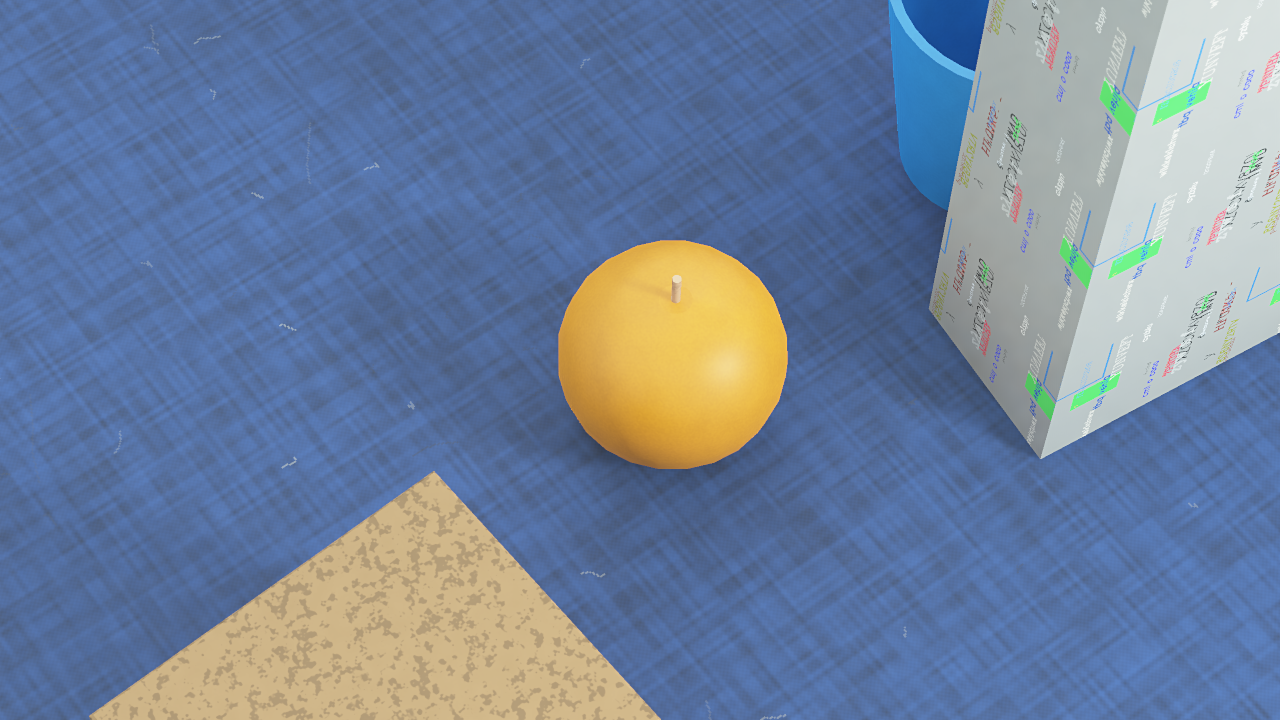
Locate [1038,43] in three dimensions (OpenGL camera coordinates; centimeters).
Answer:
(9.6, 7.7, -74.0)

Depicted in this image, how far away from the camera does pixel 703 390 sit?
808 millimetres

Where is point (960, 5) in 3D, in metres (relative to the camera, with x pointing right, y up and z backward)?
(0.093, 0.103, -0.891)

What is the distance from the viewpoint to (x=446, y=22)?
92.9 centimetres

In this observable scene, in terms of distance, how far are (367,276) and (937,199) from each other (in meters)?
0.17

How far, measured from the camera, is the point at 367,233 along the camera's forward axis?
0.89 meters

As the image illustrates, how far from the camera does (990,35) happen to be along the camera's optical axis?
2.501ft

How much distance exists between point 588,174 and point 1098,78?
0.22 meters

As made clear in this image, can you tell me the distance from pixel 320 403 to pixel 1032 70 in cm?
23.2

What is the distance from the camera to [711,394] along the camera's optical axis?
2.654 ft

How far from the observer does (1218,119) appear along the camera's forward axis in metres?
0.74

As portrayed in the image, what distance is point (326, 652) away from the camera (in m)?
0.73

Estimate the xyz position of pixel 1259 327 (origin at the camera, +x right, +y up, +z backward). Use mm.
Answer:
(175, 9, -866)

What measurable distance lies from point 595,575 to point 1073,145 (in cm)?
18.4

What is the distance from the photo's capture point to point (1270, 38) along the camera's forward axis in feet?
2.35

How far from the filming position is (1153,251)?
781mm

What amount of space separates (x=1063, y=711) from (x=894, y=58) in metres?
0.19

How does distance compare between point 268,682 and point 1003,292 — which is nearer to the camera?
point 268,682

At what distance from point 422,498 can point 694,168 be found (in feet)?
0.62

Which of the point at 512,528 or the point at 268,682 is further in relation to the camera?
the point at 512,528
